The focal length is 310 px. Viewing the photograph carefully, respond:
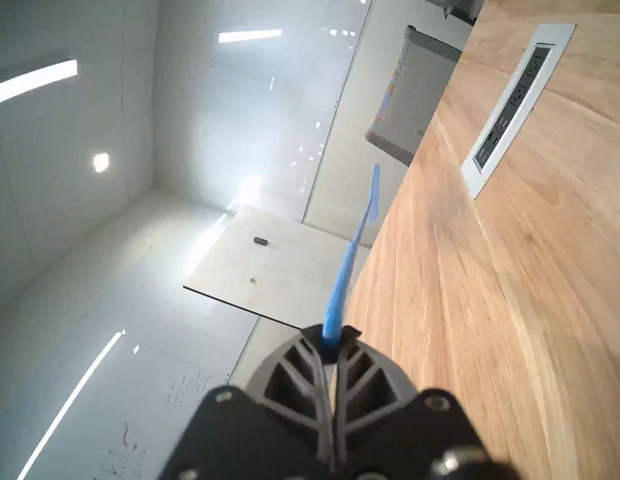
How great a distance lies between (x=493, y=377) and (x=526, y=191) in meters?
0.19

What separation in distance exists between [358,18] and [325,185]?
1445 millimetres

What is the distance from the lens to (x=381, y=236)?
3.338 ft

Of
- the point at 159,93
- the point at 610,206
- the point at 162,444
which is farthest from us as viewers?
the point at 159,93

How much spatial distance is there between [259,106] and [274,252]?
1.33m

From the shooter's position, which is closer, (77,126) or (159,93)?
(77,126)

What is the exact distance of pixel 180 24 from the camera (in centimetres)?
252.2

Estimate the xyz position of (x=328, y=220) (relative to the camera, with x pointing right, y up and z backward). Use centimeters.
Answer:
(19.2, 22.2, -323.2)

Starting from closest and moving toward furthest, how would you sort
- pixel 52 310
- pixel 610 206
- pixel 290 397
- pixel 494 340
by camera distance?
pixel 290 397 < pixel 610 206 < pixel 494 340 < pixel 52 310

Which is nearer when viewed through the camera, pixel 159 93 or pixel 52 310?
pixel 52 310

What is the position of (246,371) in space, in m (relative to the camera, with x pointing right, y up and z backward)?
(-0.469, -0.951, -2.152)

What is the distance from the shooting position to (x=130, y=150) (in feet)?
9.75

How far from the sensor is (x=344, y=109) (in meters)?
2.60

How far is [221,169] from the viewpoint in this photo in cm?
322.8

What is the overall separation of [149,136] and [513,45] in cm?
349.0

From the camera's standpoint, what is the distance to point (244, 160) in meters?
3.10

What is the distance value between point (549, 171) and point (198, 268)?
245.6 centimetres

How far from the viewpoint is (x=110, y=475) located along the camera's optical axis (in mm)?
1430

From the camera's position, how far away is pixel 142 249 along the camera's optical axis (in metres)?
2.79

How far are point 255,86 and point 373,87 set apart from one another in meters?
1.03

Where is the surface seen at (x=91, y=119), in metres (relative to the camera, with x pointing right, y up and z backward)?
(-1.795, 0.994, -2.321)

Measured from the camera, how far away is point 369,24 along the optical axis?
7.235 feet
